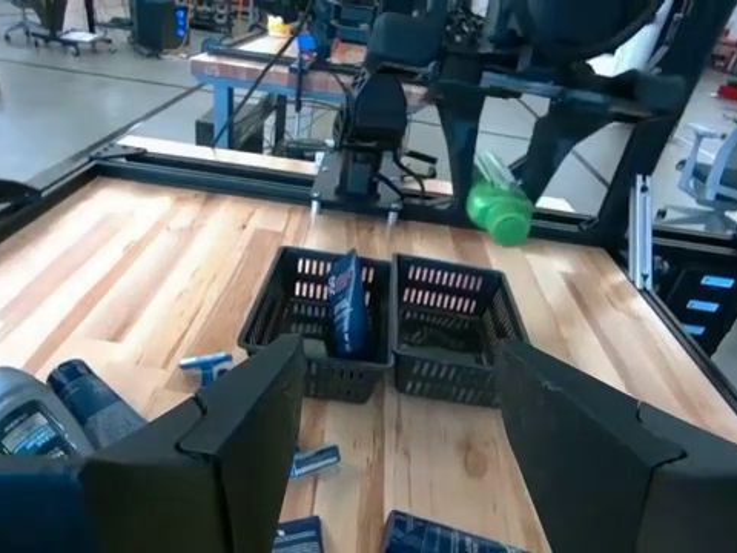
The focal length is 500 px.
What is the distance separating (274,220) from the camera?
0.64m

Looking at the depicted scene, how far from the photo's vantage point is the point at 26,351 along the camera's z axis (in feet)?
1.25

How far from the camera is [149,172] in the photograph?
0.68 metres

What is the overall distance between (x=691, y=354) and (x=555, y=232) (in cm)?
25.2

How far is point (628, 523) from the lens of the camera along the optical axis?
64mm

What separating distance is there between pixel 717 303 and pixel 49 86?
14.997 ft

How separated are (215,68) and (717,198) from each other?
9.182 ft

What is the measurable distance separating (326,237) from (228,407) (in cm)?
55.4

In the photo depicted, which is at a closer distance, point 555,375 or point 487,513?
point 555,375

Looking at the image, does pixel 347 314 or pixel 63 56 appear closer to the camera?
pixel 347 314

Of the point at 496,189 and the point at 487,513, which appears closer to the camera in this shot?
the point at 496,189

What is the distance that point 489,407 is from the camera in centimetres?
40.1

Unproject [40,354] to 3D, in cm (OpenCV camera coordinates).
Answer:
(-25.7, 6.1, 38.1)

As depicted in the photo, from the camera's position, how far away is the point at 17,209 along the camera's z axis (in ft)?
1.75

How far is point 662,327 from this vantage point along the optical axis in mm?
548

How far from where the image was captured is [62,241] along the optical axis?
0.52m

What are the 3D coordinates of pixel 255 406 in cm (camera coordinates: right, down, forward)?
(-1.7, 1.9, 7.2)

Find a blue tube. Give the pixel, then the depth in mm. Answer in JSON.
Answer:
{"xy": [347, 300], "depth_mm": 430}
